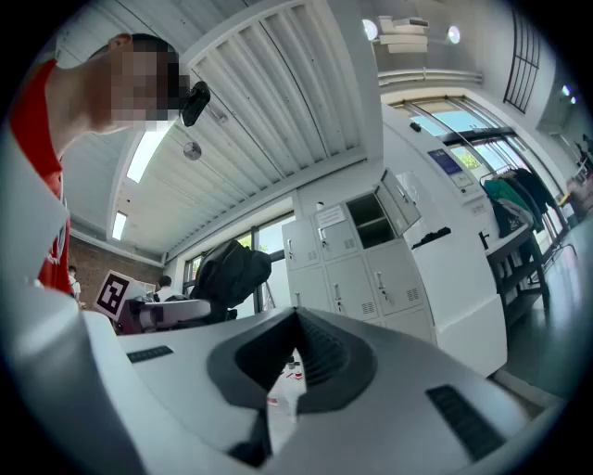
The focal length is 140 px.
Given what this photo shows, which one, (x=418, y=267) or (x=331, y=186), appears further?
(x=331, y=186)

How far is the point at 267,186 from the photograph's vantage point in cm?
217.3

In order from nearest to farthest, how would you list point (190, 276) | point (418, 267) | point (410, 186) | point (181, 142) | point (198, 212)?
point (418, 267) → point (410, 186) → point (181, 142) → point (198, 212) → point (190, 276)

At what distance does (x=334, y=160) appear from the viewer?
1.828 meters

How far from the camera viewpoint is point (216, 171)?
172.3 centimetres

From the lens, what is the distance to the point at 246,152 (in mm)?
1594

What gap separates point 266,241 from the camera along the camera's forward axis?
2357 millimetres

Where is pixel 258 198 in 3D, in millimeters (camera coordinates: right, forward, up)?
(-651, 2214, 633)

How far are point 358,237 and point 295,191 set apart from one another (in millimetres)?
1364

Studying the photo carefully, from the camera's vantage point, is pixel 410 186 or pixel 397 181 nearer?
pixel 397 181

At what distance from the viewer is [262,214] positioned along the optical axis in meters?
2.288

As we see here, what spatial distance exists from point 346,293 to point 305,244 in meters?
0.489

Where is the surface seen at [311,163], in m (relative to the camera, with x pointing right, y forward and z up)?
(0.211, 1.937, 1.082)

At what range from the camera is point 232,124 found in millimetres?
1247

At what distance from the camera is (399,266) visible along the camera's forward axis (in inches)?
30.07

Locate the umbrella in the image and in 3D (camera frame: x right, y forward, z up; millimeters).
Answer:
(230, 273), at (-98, 189, -54)

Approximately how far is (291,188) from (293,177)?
0.174 meters

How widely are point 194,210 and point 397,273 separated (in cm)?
308.5
